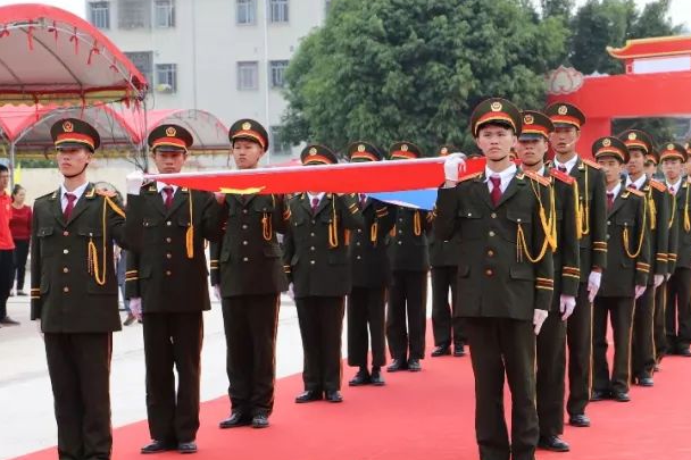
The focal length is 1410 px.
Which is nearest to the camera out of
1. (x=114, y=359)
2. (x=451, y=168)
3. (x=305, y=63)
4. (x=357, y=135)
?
(x=451, y=168)

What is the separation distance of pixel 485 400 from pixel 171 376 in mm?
2027

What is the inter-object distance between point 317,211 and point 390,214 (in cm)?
87

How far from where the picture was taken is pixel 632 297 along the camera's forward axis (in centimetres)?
953

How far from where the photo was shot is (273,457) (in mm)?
7702

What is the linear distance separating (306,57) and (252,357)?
1799 inches

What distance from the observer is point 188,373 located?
795 centimetres

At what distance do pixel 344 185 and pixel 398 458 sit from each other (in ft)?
4.91

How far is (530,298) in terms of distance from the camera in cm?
681

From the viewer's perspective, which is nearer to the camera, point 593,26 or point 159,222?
point 159,222

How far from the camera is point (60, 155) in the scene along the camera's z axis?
23.6 ft

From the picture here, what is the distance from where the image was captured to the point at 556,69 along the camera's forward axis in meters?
45.6

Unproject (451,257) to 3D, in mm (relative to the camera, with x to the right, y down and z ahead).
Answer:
(827, 212, 10996)

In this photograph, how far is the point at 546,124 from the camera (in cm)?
752

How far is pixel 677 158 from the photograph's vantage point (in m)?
11.0

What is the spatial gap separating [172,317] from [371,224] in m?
2.88

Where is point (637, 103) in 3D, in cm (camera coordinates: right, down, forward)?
(899, -389, 4379)

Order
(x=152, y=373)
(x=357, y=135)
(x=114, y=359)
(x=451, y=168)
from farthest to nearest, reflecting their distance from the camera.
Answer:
(x=357, y=135), (x=114, y=359), (x=152, y=373), (x=451, y=168)

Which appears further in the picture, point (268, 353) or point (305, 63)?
point (305, 63)

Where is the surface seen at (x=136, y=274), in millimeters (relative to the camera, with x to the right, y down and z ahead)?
(-1174, 250, 7973)

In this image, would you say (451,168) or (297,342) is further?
(297,342)

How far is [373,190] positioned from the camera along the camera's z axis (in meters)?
7.57

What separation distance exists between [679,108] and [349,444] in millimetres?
36838
